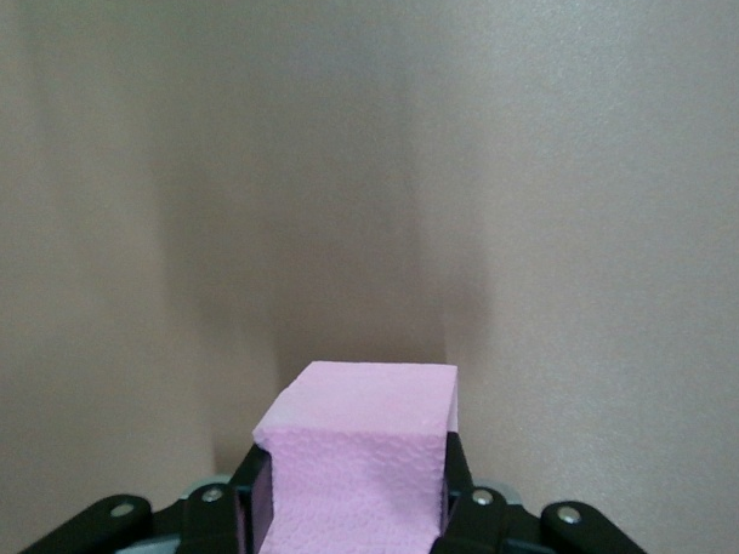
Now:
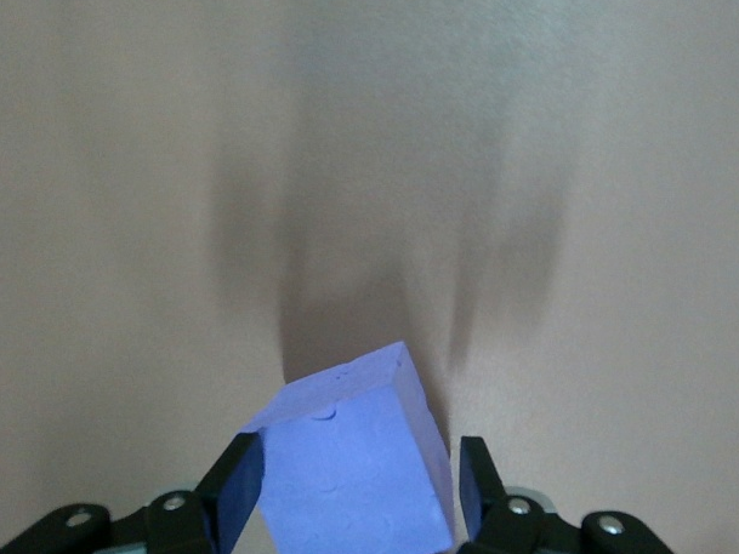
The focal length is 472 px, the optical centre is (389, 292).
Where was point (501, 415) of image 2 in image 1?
out of view
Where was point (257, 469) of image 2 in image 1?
on the gripper
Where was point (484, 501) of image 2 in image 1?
on the gripper
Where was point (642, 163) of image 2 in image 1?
out of view
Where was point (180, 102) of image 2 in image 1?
out of view
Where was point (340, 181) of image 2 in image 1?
out of view
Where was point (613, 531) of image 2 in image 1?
on the gripper
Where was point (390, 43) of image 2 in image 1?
out of view
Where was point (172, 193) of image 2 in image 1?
out of view
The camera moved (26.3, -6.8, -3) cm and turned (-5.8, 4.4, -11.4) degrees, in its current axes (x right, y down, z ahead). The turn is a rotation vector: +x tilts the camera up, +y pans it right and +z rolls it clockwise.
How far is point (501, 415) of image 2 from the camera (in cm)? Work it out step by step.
Same point in image 1: out of view, so can't triangulate
Estimated depth ≈ 20.5 cm
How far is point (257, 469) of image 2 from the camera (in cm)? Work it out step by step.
Same point in image 1: it moves with the camera, so can't triangulate
Estimated depth ≈ 15.2 cm
